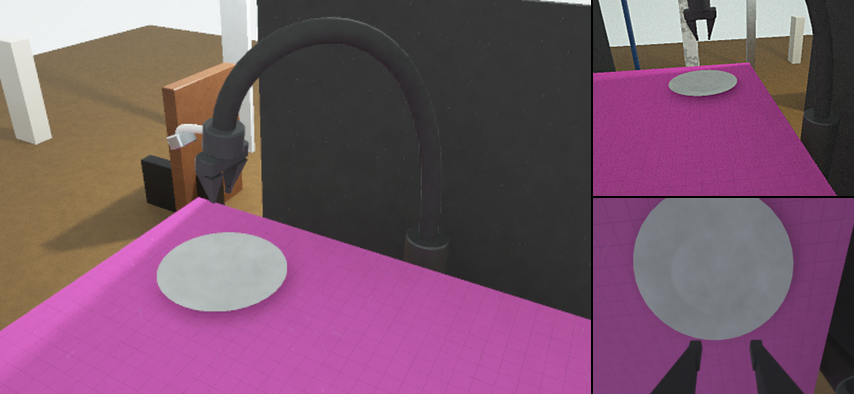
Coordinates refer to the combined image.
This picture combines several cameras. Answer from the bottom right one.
depth at the plate seen at <713, 265>	24.3 cm
proximity winner pixel <745, 309> vs pixel <754, 246>	pixel <754, 246>
estimated 3D distance, the plate seen at <713, 265> to pixel <710, 293>	5.0 cm
true distance pixel <745, 309> to pixel <640, 198>	22.9 cm
direct distance pixel <604, 250>–pixel <789, 299>	31.5 cm
